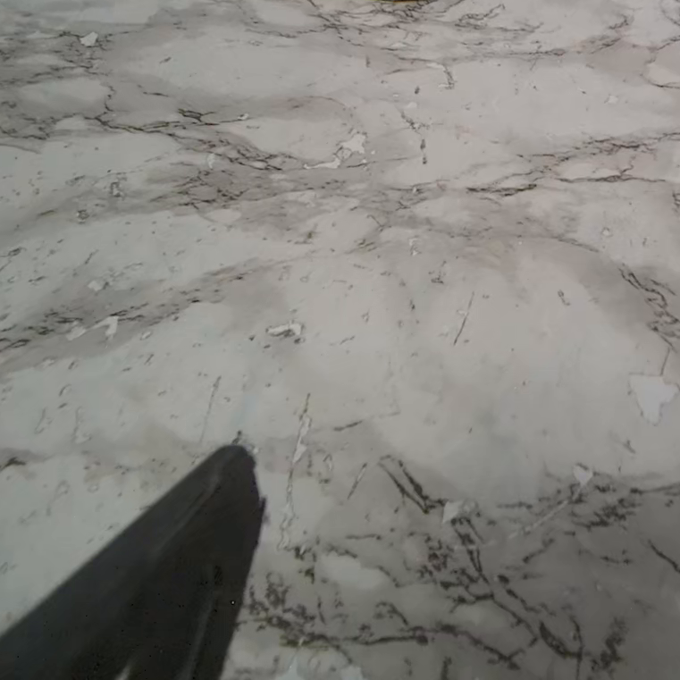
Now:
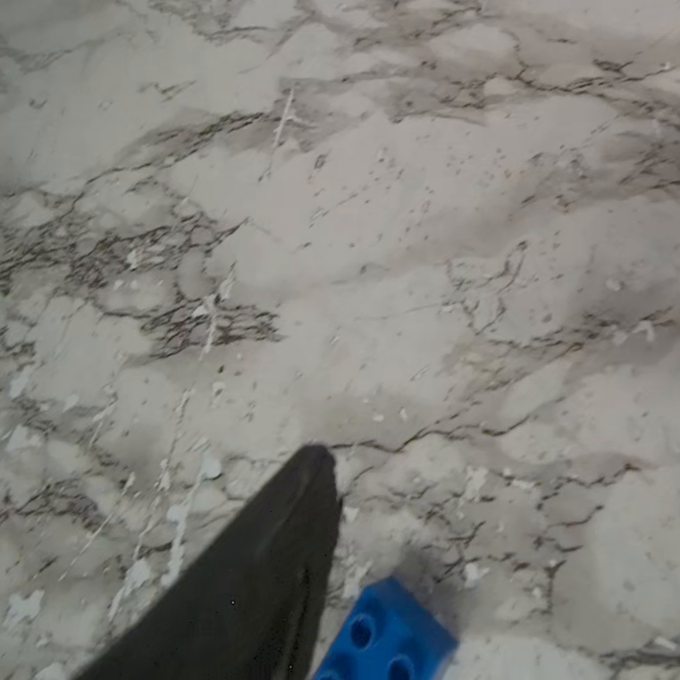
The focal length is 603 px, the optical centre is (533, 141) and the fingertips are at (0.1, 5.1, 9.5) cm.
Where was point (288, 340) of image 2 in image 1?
out of view
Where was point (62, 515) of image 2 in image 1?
out of view
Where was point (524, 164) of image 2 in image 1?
[60, 184]
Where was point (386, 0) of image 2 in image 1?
out of view
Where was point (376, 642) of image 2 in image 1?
out of view
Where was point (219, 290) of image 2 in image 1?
out of view
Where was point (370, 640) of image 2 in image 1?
out of view
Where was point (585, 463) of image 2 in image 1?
out of view
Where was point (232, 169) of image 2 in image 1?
out of view
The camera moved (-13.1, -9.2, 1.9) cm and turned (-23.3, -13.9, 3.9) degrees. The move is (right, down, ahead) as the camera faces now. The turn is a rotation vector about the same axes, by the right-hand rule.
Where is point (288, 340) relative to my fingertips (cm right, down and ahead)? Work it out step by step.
Same point in image 1: out of view, so can't triangulate
Estimated depth ≈ 24.9 cm
Right of the camera ≈ -10.2 cm
Down from the camera ≈ 7.7 cm
Offset = (right, down, depth) - fingertips = (-10.2, 7.7, 24.9) - (0.1, 5.1, 9.5) = (-10.3, 2.6, 15.4) cm
Between the fingers? no
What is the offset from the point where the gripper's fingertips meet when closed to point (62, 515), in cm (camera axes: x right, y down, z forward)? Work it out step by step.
Same point in image 1: out of view, so can't triangulate
Estimated depth ≈ 23.8 cm
Right of the camera ≈ -18.7 cm
Down from the camera ≈ 13.8 cm
Offset = (right, down, depth) - fingertips = (-18.7, 13.8, 23.8) - (0.1, 5.1, 9.5) = (-18.8, 8.7, 14.3) cm
Between the fingers? no
